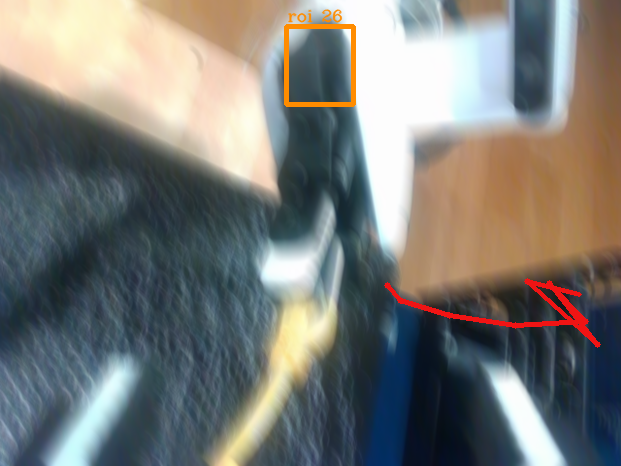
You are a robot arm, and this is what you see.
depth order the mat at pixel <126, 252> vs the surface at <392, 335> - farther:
the surface at <392, 335>
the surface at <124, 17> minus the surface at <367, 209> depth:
37.3 cm
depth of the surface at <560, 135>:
258.9 cm
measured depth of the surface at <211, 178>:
53.5 cm
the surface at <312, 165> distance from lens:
22.0 cm
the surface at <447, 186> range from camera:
214.1 cm
